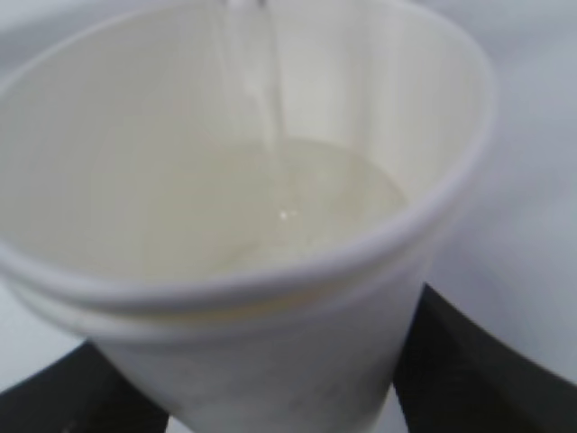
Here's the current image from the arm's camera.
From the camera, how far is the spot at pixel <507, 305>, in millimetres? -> approx. 167mm
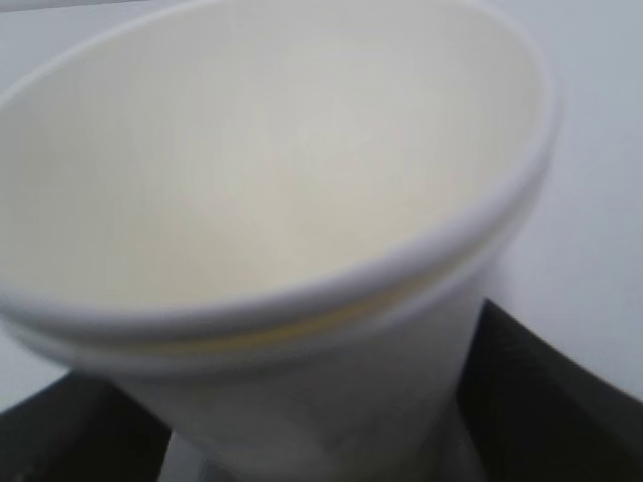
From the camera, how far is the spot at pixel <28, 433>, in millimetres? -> approx. 68mm
